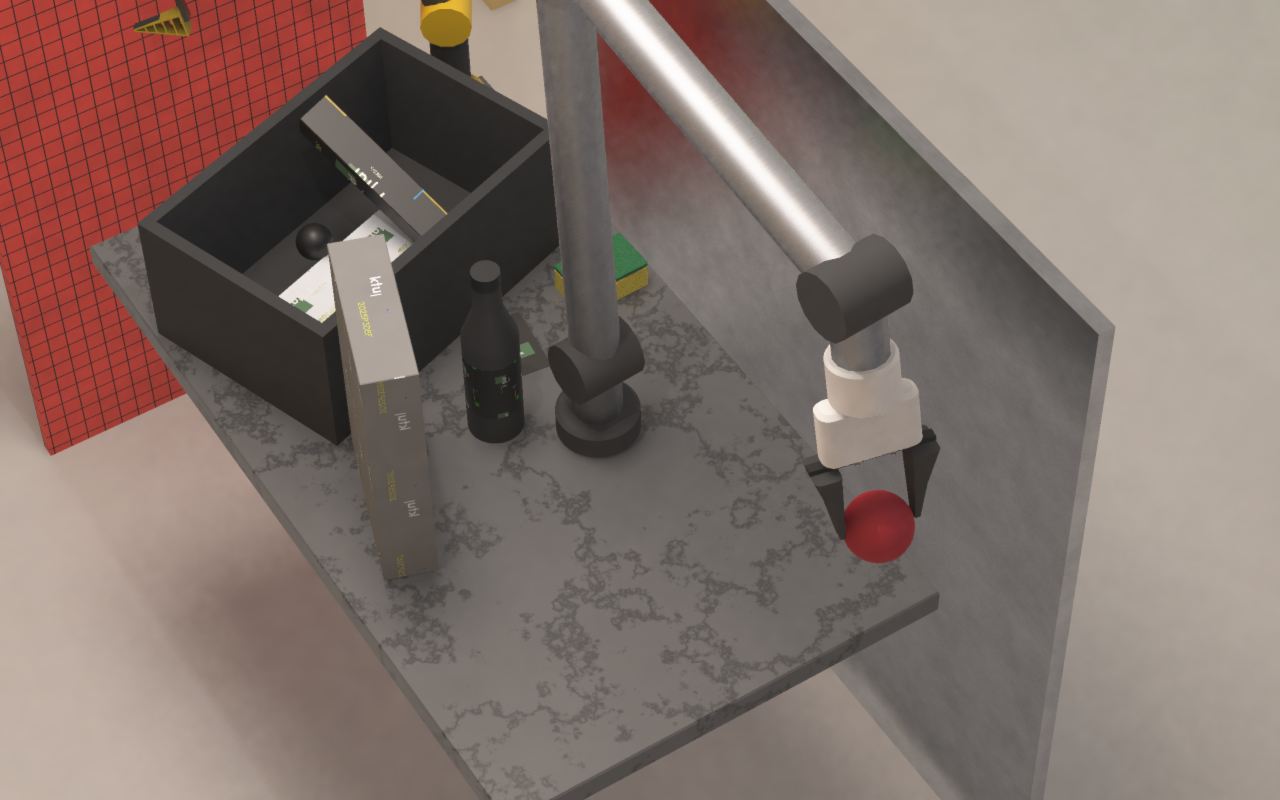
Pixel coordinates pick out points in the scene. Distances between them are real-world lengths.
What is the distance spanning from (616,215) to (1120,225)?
34.53 inches

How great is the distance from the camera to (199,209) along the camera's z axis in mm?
3288

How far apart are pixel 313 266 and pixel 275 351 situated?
0.425ft

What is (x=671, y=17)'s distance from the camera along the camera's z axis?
3478mm

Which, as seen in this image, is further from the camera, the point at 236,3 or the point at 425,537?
the point at 236,3

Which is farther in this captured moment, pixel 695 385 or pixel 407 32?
pixel 407 32

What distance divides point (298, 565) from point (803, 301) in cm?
150.3

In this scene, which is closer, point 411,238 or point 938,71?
point 411,238

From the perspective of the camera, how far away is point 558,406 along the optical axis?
3240mm

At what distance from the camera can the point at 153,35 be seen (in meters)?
3.747

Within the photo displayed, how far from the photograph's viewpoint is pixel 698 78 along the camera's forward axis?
8.895 feet

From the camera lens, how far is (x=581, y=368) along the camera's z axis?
10.303ft

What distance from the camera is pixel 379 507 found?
3.050 metres

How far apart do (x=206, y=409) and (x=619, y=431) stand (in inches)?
17.50

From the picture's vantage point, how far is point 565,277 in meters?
3.082

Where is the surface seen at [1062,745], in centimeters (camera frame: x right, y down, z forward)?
(51.8, 42.3, 381.6)

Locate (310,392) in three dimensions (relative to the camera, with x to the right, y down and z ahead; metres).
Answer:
(-0.341, -0.008, 3.218)
